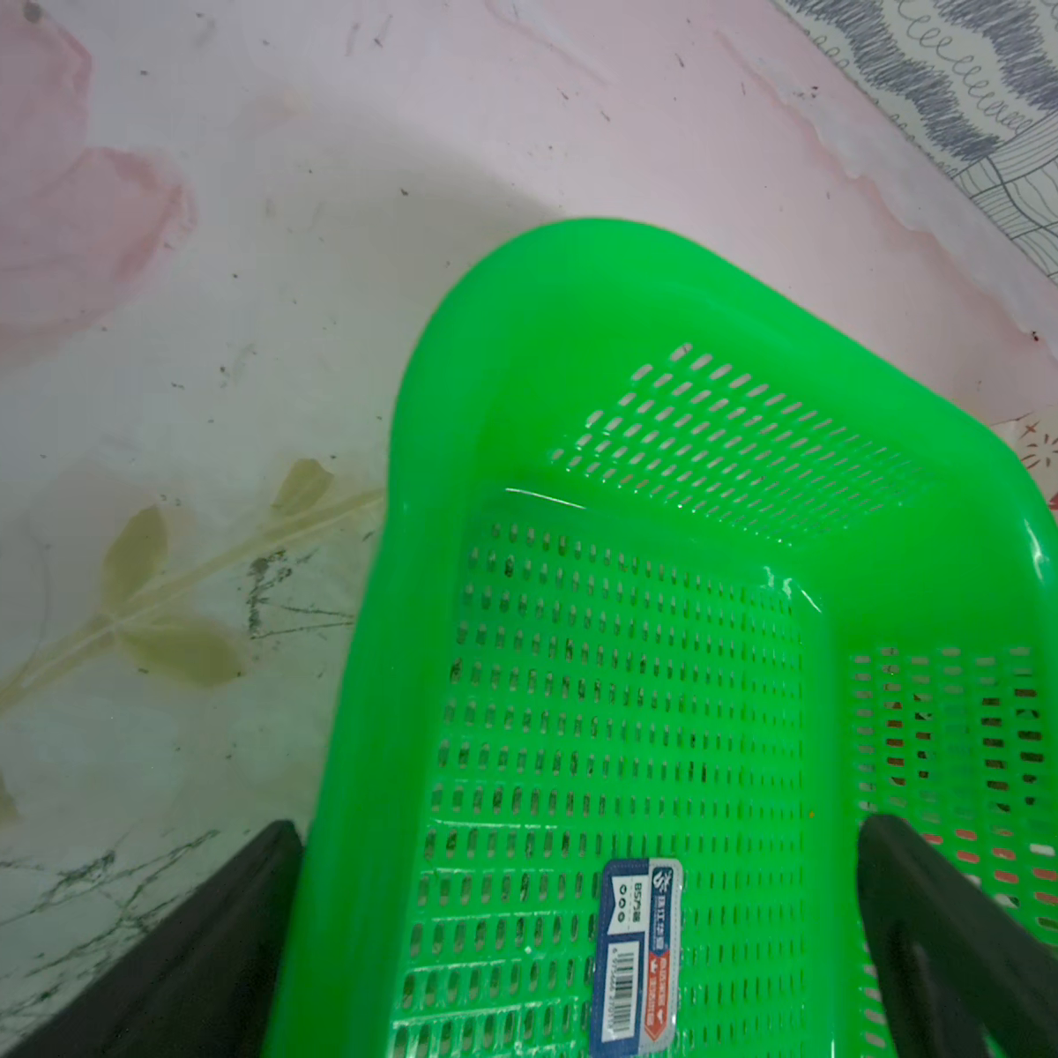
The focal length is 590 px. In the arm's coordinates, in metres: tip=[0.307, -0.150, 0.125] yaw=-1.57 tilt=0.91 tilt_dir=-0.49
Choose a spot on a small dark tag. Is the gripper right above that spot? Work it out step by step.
Small dark tag: at (636, 954)
Going straight down, the gripper lands at: (406, 784)
Offset right in the picture: about 0.075 m
Offset up in the picture: about -0.052 m
Picture right, in the arm's axes = (cos(yaw), sin(yaw)) = (cos(-1.57), sin(-1.57)) = (0.001, -1.000)
Picture up, in the arm's axes = (-sin(yaw), cos(yaw)) = (1.000, 0.001)
Move = offset right * picture right + offset up * picture up = 0.075 * (0.001, -1.000) + (-0.052) * (1.000, 0.001) = (-0.052, -0.075) m
Target = tip + move = (0.307, -0.150) + (-0.052, -0.075) = (0.255, -0.225) m
Length of the move = sqrt((-0.052)^2 + (-0.075)^2) = 0.091 m
Lined up (within 0.02 m)? 0.091 >= 0.02, so no
